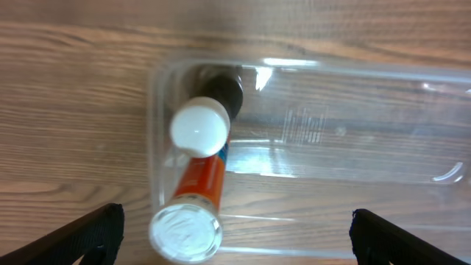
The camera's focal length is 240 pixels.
Prompt: Closer to the jaws, the white cap at pixel [200, 126] or is it the container at pixel [350, 129]? Tell me briefly.
Response: Should be the white cap.

